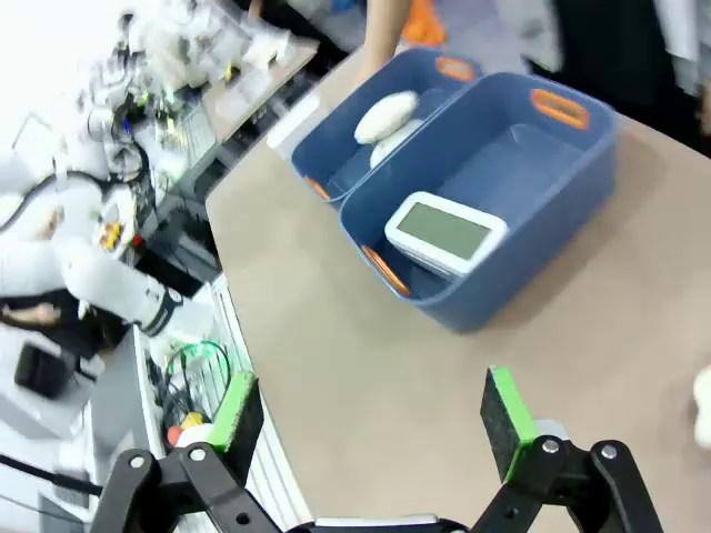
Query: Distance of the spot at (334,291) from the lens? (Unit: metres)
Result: It's about 0.542 metres away.
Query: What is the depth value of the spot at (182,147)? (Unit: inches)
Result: The depth is 78.2 inches.
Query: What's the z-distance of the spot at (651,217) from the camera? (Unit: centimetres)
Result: Its depth is about 32.9 centimetres.
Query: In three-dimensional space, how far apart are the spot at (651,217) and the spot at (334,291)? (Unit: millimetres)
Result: Close to 400 millimetres.
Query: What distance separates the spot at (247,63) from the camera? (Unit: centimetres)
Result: That's 209.1 centimetres.
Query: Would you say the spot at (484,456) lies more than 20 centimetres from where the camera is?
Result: yes
